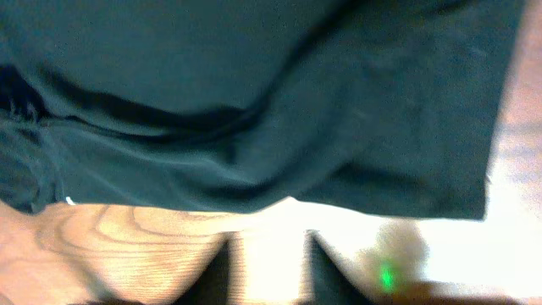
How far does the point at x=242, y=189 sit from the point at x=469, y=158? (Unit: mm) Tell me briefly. Roughly 164 millimetres.
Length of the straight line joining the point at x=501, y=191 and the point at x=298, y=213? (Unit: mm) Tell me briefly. I get 142 millimetres.
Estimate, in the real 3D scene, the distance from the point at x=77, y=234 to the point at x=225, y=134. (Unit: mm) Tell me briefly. It comes to 359 millimetres.
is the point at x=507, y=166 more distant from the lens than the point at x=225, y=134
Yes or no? no
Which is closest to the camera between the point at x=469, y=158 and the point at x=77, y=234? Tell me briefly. The point at x=469, y=158, I think.
